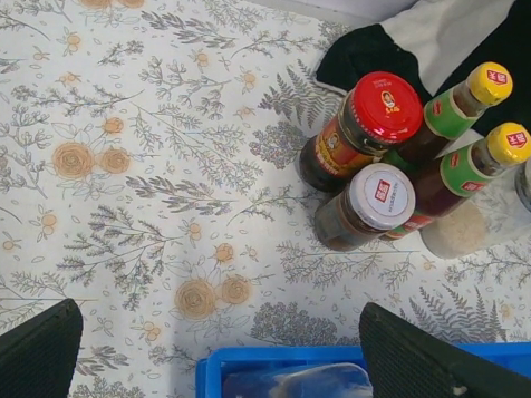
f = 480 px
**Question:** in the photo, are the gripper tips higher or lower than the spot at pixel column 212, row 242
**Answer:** lower

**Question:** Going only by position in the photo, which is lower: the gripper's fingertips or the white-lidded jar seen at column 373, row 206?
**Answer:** the gripper's fingertips

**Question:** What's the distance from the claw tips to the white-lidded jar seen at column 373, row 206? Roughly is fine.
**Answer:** 0.31 m

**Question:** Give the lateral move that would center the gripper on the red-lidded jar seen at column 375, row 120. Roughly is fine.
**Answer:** right: 0.12 m

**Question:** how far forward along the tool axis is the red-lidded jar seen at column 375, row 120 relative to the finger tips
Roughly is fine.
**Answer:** 0.26 m

